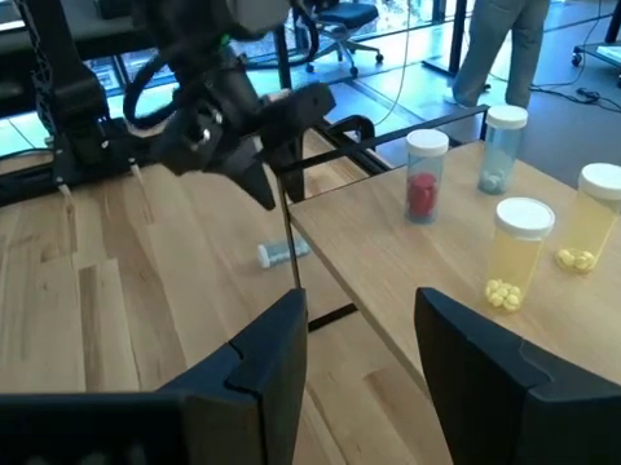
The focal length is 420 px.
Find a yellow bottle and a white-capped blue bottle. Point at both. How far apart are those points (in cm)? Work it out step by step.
Yellow bottle: pixel (608, 182), depth ≈ 21.6 cm
White-capped blue bottle: pixel (507, 116), depth ≈ 28.3 cm
Difference across the image ≈ 5.8 cm
Depth difference = 28.3 - 21.6 = 6.7 cm
Total distance = √(difference across the image² + depth difference²) = √(5.8² + 6.7²) = 8.9 cm
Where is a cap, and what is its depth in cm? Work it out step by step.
Pixel: (524, 217)
Edges: (496, 218), (554, 218)
Size in pixels = 554 - 496 = 58 px
Real size ≈ 2.6 cm
Depth = focal length × real size / size in pixels = 420 × 2.6 / 58 = 18.8 cm
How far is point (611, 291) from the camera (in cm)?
24.2
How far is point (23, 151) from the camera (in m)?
0.756
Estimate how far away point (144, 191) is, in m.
0.637
